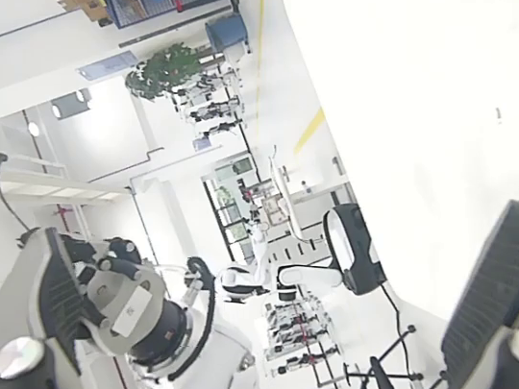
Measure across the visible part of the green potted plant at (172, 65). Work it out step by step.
Actual size ≈ 112.4 cm
Edge pixels: (131, 93), (195, 51)
Size in pixels = √((195 − 131)² + (93 − 51)²) = 77 px
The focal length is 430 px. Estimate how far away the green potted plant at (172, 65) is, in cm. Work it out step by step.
Depth = focal length × actual size / size in pixels = 430 × 112.4 / 77 = 627.7 cm
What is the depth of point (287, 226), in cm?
344.8
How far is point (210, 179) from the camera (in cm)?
719.2
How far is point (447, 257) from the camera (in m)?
0.462
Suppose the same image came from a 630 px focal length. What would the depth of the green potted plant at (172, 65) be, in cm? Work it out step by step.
Depth = focal length × actual size / size in pixels = 630 × 112.4 / 77 = 919.6 cm
